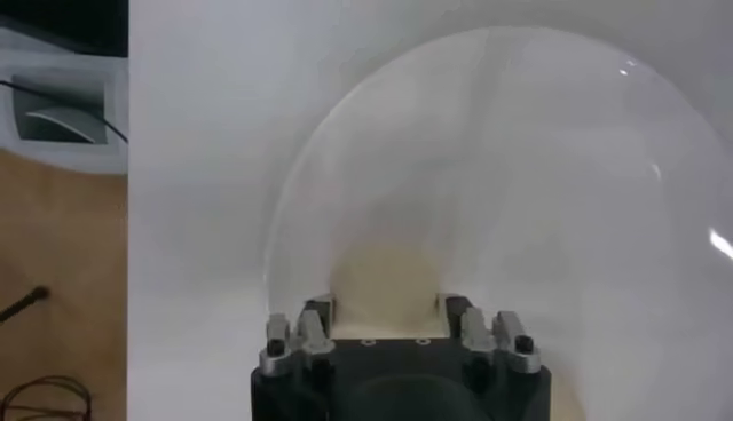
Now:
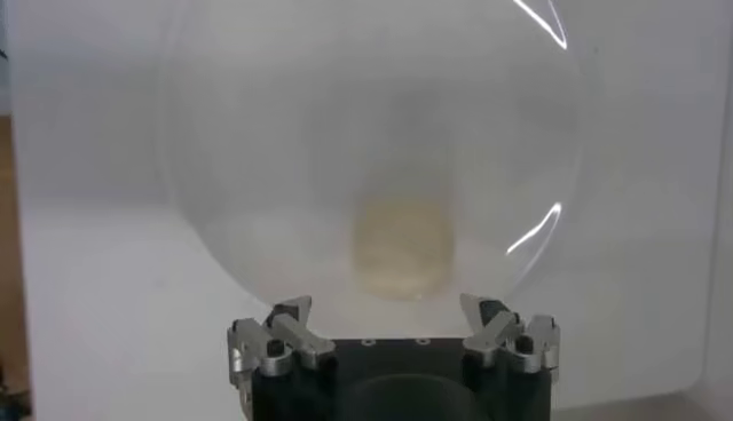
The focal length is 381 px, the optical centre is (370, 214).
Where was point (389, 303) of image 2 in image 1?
out of view
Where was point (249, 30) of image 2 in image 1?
[360, 176]
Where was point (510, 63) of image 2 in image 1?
[655, 199]
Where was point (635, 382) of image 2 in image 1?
out of view
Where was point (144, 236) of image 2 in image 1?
[242, 389]
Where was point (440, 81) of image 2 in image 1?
[569, 223]
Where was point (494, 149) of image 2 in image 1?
[632, 298]
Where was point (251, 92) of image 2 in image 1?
[359, 240]
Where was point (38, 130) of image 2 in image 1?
[149, 280]
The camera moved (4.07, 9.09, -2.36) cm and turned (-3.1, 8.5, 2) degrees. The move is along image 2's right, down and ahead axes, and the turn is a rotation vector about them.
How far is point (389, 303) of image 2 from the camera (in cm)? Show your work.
In image 1: out of view, so can't triangulate
Depth ≈ 30.4 cm
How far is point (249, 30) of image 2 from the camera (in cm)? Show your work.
In image 1: (360, 176)
Lens distortion: small
Corrected for the turn = (360, 176) rotated by (3.1, -8.5, -2) degrees = (301, 156)
Parallax in y = 156 − 30 = 126 px
Pixels from centre = 156 − 214 = -58 px
Depth = (focal length × move down − pixels from centre × move ahead) / parallax = (381 × 9.09 − (-58) × (-2.36)) / 126 = (3463.29 − 136.88) / 126 = 3326.41 / 126 = 26.4 cm
